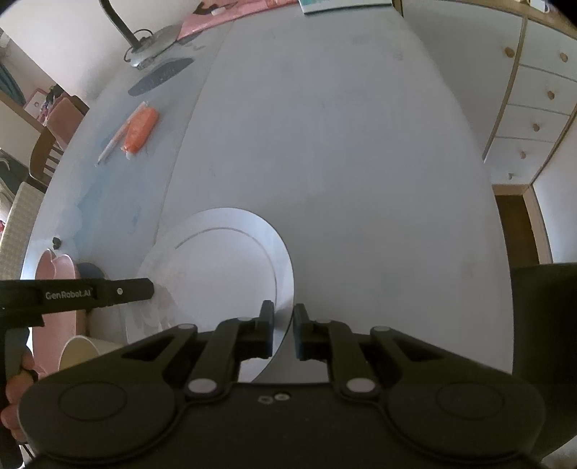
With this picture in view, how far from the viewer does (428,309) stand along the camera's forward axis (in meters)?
0.159

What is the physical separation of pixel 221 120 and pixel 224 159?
0.067 meters

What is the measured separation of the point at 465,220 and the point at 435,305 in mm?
69

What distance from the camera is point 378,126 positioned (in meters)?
0.220

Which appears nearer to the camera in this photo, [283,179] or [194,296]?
[194,296]

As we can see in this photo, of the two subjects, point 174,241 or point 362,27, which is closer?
point 174,241

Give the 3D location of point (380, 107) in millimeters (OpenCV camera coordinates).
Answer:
(95, -136, 227)

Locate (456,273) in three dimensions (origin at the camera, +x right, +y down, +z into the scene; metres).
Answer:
(0.121, 0.019, 0.159)

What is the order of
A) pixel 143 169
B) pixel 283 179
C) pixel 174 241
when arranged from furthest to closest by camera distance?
pixel 143 169, pixel 283 179, pixel 174 241

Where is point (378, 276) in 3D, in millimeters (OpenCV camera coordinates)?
(66, 22, 178)

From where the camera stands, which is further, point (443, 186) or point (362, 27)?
point (362, 27)

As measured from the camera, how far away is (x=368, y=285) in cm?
17.8

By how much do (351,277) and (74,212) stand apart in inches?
17.34

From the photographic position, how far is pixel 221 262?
0.189 metres

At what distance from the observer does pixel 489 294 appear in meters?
0.145

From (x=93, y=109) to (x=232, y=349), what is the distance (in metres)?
0.780

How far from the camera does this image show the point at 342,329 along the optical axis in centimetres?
9.1

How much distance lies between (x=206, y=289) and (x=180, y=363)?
0.121 m

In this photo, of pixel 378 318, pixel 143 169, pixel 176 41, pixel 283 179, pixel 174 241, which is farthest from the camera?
pixel 176 41

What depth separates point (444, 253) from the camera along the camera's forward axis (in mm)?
167

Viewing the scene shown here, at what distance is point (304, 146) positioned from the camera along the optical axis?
23.7 centimetres

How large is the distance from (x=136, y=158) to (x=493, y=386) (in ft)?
1.368

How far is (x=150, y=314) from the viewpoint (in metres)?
0.186
